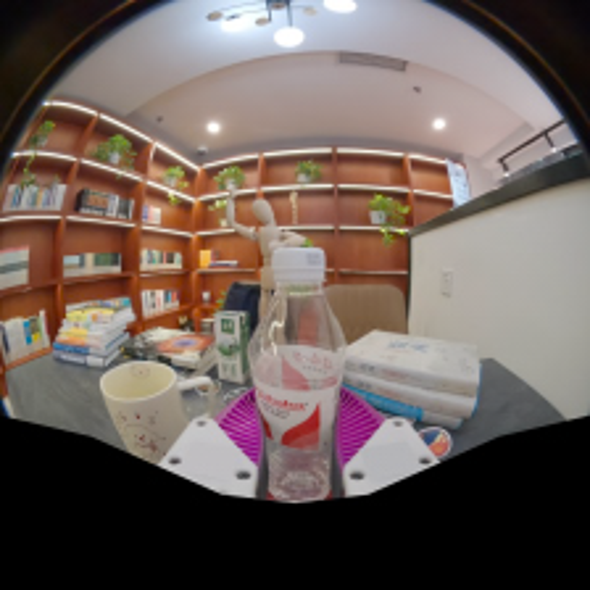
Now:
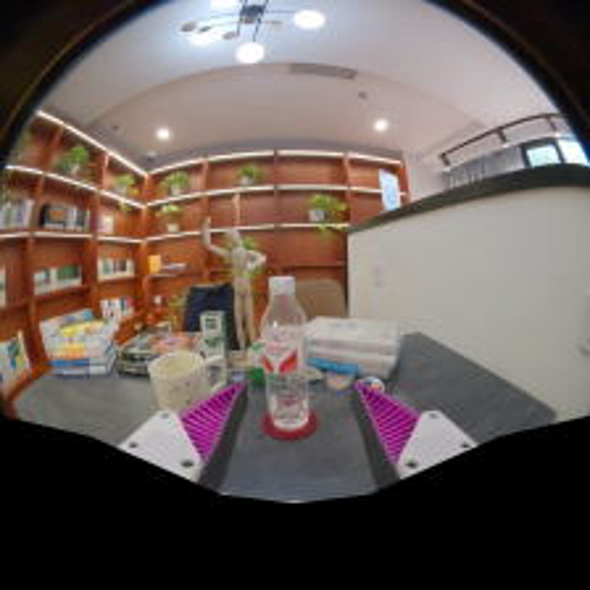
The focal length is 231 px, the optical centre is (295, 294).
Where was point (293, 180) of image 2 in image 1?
[353, 179]
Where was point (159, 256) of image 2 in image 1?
[210, 251]
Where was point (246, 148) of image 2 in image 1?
[302, 145]
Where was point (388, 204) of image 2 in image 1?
[458, 199]
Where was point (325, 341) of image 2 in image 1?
[381, 367]
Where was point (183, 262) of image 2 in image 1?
[235, 258]
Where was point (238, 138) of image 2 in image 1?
[293, 134]
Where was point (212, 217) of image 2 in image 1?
hidden
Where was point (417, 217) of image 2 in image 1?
[495, 210]
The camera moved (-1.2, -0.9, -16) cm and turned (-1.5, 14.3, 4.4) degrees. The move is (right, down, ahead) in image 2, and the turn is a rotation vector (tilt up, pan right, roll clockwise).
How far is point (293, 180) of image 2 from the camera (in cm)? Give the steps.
Match in image 1: (353, 179)
Lens distortion: too large to triangulate
Estimated depth ≈ 238.8 cm
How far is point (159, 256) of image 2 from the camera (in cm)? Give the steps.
Match in image 1: (210, 251)
Lens distortion: too large to triangulate
Estimated depth ≈ 224.9 cm
